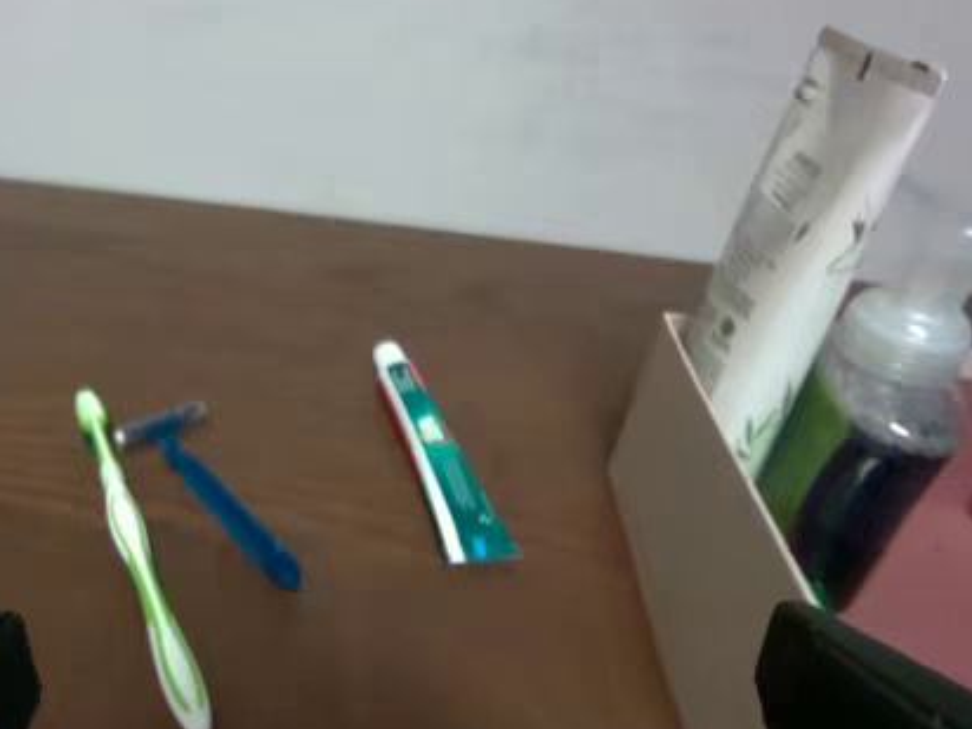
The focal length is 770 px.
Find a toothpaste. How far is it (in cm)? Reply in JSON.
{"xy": [869, 90], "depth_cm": 24.2}
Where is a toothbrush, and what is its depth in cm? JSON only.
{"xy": [175, 666], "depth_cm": 25.7}
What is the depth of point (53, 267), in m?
0.502
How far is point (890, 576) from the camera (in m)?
0.343
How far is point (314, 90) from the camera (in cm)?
56.0
